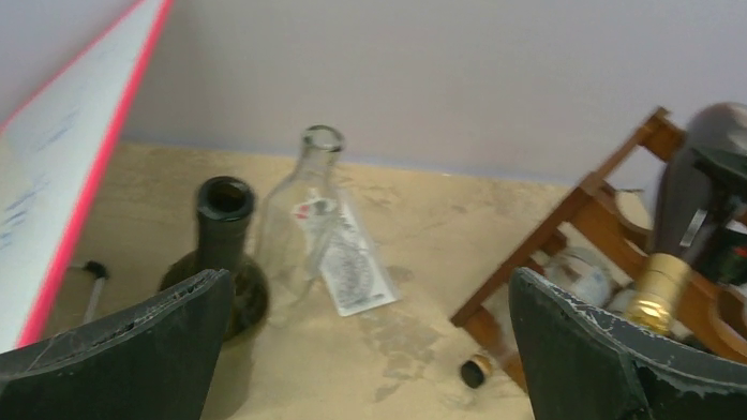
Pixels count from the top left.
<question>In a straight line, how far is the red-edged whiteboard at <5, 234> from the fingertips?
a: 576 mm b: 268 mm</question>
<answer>b: 268 mm</answer>
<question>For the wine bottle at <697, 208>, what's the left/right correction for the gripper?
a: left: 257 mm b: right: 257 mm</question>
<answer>b: right: 257 mm</answer>
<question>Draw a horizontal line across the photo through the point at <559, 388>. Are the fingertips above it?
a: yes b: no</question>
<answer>a: yes</answer>
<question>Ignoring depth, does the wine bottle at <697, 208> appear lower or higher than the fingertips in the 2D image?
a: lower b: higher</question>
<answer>b: higher</answer>
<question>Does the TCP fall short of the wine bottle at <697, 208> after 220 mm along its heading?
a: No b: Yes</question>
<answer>a: No</answer>
